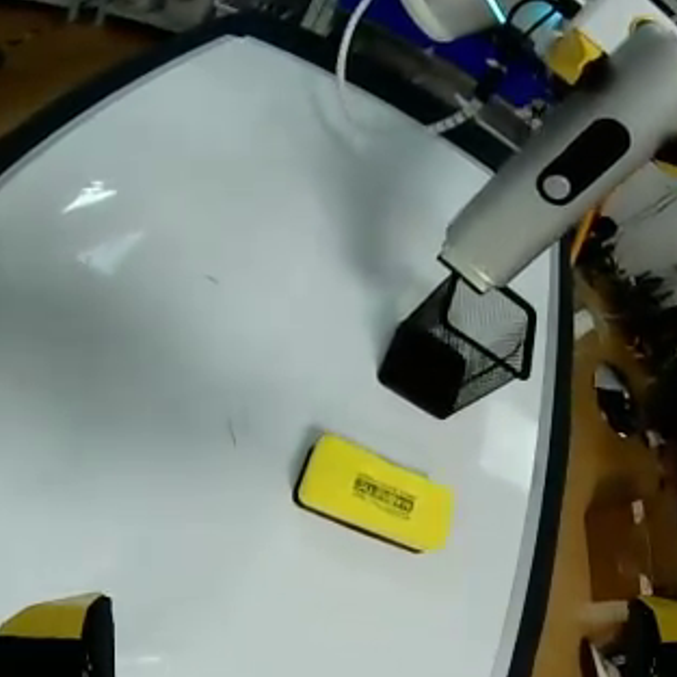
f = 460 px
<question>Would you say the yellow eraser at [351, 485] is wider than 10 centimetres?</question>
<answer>No.</answer>
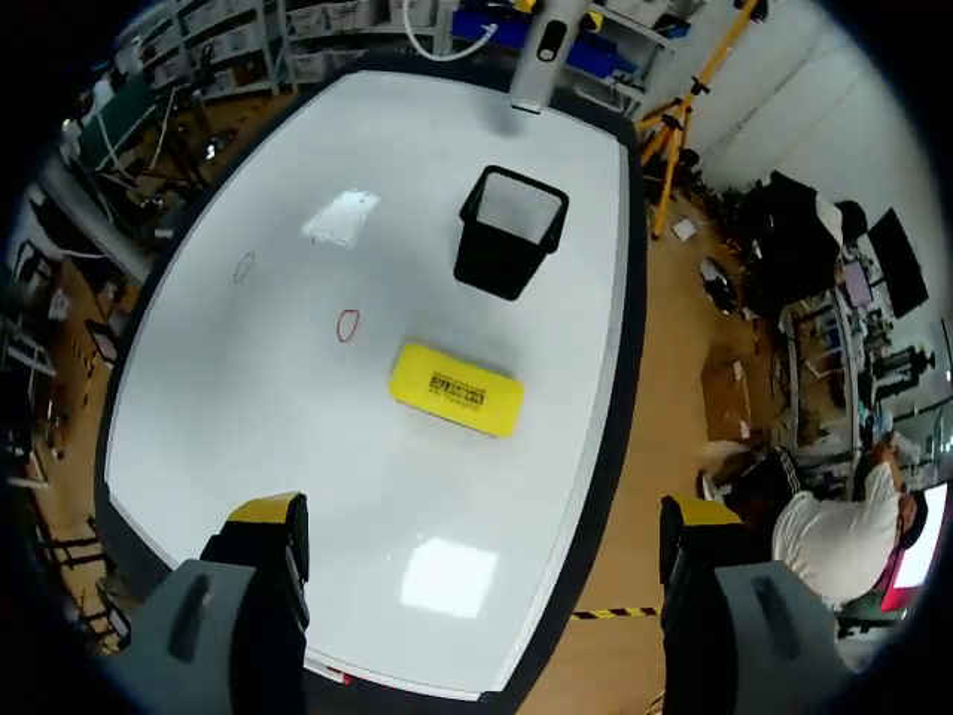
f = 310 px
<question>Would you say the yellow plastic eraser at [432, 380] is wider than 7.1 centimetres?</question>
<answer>No.</answer>
